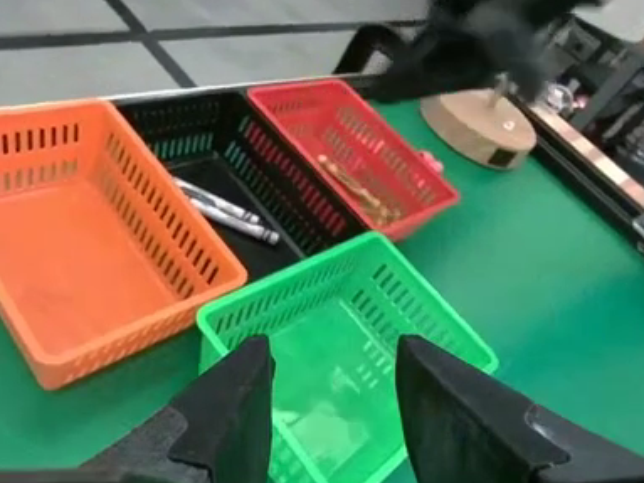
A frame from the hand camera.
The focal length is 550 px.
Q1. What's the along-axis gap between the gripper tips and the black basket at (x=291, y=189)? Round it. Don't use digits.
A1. twenty-nine centimetres

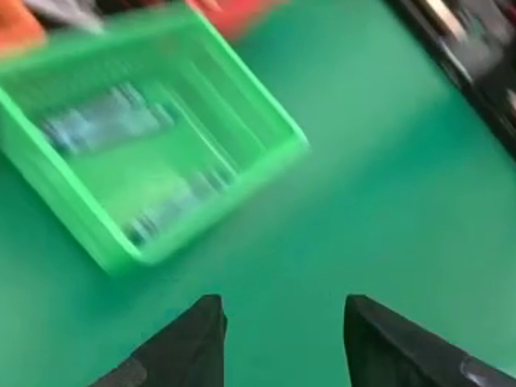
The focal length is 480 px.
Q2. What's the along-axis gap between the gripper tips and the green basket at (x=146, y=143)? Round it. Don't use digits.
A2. twenty-one centimetres

